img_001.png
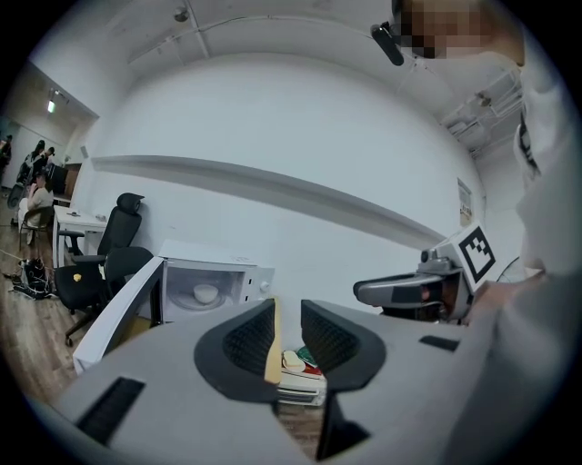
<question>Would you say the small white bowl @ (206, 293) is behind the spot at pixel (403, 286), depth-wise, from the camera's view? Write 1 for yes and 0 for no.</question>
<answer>1</answer>
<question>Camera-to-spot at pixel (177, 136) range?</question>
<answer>769mm.</answer>
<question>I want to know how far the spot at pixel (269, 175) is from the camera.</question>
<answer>828mm.</answer>
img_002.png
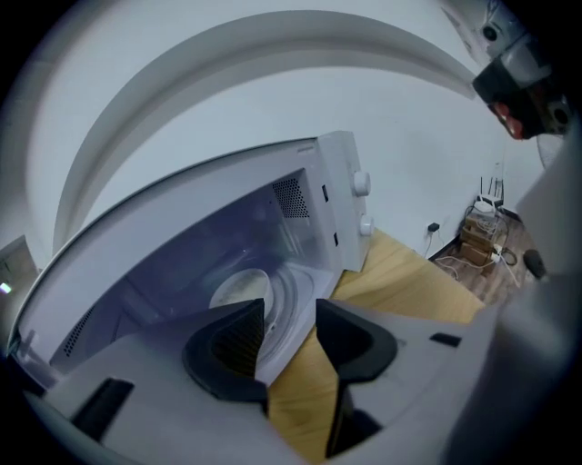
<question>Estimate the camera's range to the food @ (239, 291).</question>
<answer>196mm.</answer>
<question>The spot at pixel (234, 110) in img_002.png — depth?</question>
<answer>370mm.</answer>
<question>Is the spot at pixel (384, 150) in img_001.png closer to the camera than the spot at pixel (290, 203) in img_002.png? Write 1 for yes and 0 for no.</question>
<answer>0</answer>
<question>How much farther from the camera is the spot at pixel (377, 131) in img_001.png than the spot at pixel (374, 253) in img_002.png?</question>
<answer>498mm.</answer>
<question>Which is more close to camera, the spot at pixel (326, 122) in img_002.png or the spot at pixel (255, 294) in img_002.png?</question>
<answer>The spot at pixel (255, 294) in img_002.png.</answer>
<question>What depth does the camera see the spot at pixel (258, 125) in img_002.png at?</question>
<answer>404mm.</answer>
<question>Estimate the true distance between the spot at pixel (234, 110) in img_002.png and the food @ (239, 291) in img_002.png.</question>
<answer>566mm.</answer>
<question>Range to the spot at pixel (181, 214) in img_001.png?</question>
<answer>898mm.</answer>
